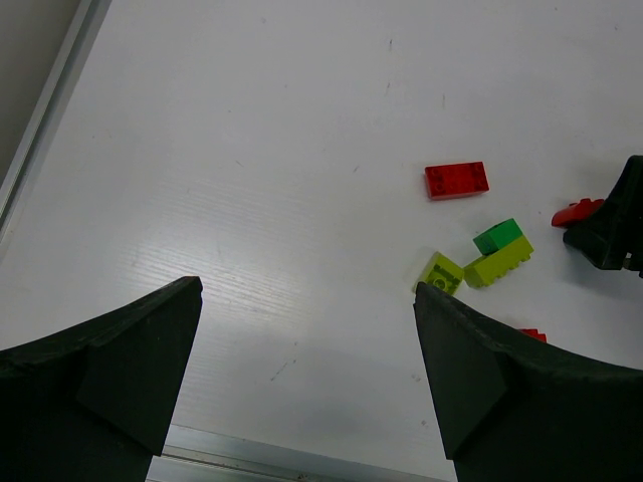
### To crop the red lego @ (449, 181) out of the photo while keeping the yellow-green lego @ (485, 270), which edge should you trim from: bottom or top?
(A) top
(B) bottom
(A)

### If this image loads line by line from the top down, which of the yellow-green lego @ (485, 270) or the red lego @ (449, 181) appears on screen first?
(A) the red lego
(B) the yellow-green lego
(A)

